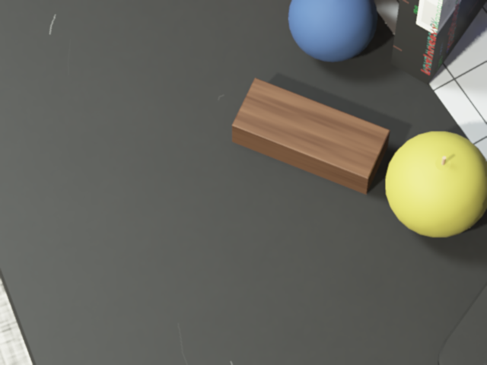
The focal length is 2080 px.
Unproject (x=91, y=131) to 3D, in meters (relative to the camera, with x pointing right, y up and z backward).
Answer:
(-0.114, 0.038, -1.559)

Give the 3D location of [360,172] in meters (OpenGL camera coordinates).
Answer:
(0.085, 0.007, -1.512)

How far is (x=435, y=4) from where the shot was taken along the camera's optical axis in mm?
1464

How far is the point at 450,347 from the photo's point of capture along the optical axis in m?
1.477

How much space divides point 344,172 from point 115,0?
234mm

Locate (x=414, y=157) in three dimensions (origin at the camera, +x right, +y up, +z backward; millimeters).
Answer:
(121, 18, -1477)

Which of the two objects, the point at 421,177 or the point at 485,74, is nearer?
the point at 421,177

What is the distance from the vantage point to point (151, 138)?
1557mm

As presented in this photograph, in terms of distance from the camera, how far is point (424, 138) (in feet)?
4.878

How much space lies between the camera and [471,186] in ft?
4.823

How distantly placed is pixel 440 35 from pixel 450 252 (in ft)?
0.518

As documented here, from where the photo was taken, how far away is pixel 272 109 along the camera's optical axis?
1.534 metres

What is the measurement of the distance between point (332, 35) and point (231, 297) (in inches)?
8.15

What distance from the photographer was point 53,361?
1.484 m

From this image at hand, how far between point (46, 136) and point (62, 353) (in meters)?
0.173

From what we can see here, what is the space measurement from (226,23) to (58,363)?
300 millimetres

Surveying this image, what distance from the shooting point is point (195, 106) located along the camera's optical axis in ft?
5.144

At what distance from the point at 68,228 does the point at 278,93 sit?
7.25 inches

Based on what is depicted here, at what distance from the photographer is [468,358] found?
1473mm
